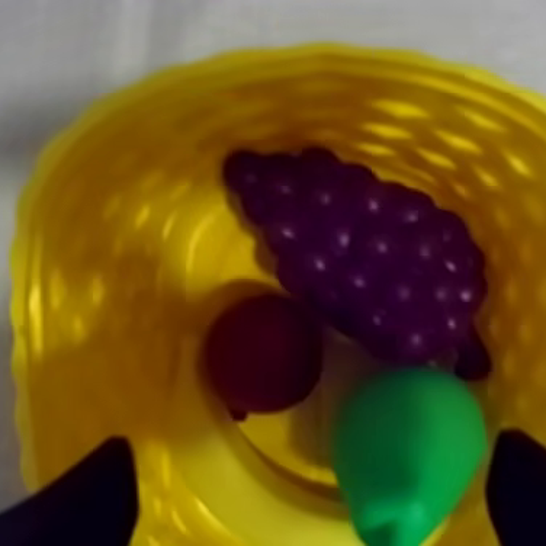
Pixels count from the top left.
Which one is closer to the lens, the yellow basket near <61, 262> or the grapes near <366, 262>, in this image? the yellow basket
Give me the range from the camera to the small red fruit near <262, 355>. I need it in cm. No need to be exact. ~23 cm
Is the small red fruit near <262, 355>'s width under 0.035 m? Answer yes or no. no
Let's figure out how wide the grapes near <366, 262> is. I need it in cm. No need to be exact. ~6 cm
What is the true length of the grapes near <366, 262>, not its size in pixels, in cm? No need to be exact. ~13 cm
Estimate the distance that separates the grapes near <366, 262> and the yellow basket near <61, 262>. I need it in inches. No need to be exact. ~5 in
